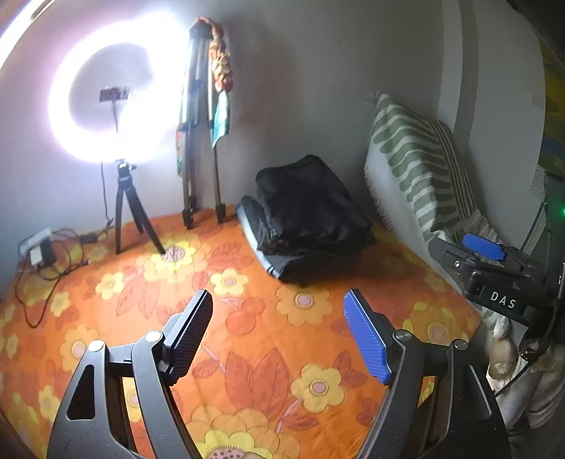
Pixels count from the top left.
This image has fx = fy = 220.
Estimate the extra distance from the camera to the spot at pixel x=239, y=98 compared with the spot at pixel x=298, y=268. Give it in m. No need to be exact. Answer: around 0.07 meters
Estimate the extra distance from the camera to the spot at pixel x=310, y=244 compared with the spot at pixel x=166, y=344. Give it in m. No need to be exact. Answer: around 0.29 meters
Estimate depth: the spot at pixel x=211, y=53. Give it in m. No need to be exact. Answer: around 0.29 meters
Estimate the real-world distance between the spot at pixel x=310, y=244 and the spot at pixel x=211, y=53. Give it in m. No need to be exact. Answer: around 0.41 meters
